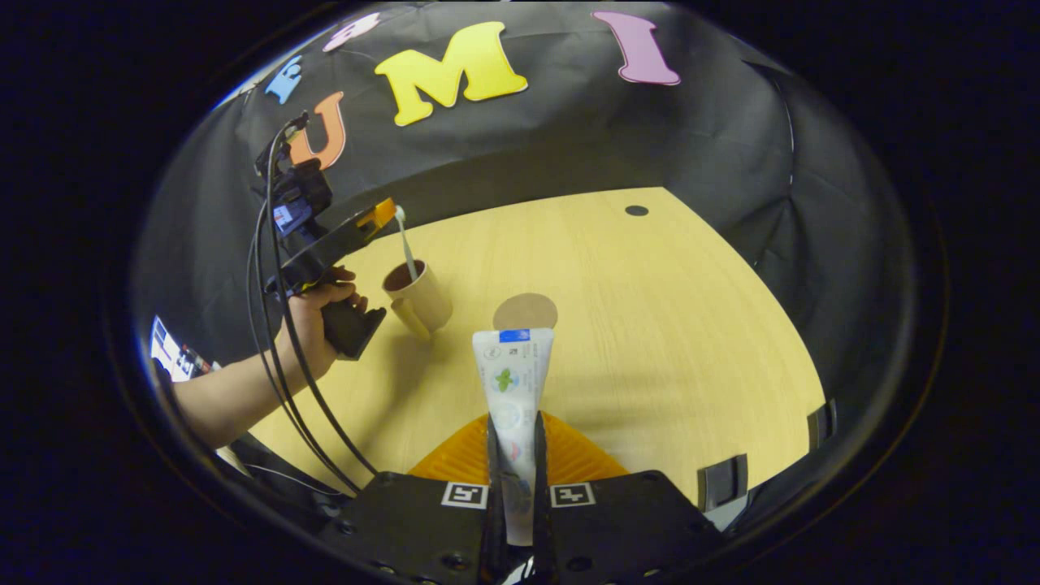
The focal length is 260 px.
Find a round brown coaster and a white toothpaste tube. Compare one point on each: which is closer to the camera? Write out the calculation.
Round brown coaster: pixel (525, 312), depth ≈ 36.4 cm
White toothpaste tube: pixel (513, 382), depth ≈ 13.0 cm
Depths: 13.0 < 36.4
Closer: white toothpaste tube
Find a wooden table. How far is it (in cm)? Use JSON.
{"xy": [650, 326], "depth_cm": 30.3}
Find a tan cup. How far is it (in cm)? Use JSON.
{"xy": [423, 299], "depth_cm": 33.2}
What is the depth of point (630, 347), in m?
0.288
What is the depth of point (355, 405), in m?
0.294
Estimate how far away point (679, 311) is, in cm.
30.8
